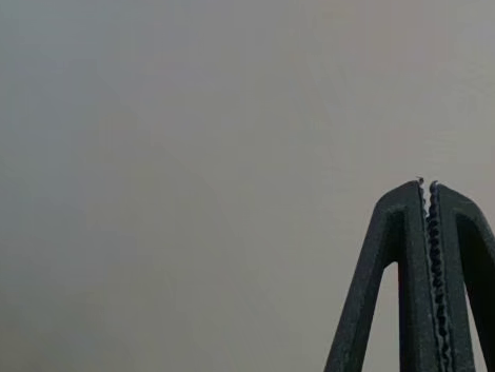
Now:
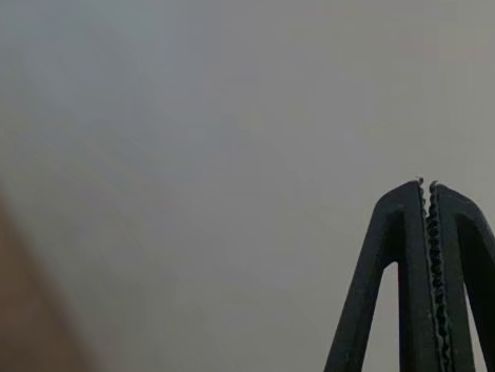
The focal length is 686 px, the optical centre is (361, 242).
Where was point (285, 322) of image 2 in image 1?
[167, 294]
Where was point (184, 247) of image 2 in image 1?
[51, 203]
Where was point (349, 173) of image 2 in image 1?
[231, 92]
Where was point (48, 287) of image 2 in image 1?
out of view
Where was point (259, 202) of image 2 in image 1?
[135, 137]
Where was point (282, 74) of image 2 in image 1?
out of view
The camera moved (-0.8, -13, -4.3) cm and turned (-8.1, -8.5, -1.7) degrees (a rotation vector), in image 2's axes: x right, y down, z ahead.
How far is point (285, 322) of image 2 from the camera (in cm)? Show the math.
Same point in image 1: (167, 294)
Lens distortion: small
With the camera's turn undone = (167, 294) rotated by (8.1, 8.5, 1.7) degrees = (273, 192)
Disparity in y = 192 − 322 = -130 px
Pixels from centre = 192 − 242 = -50 px
Depth = (focal length × move down − pixels from centre × move ahead) / disparity = (686 × (-13) − (-50) × (-4.3)) / (-130) = (-8918 − 215) / (-130) = -9133 / (-130) = 70.3 cm
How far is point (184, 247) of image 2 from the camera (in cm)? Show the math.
Same point in image 1: (51, 203)
Lens distortion: small
With the camera's turn undone = (51, 203) rotated by (8.1, 8.5, 1.7) degrees = (165, 101)
Disparity in y = 101 − 247 = -146 px
Pixels from centre = 101 − 242 = -141 px
Depth = (focal length × move down − pixels from centre × move ahead) / disparity = (686 × (-13) − (-141) × (-4.3)) / (-146) = (-8918 − 606.3) / (-146) = -9524.3 / (-146) = 65.2 cm
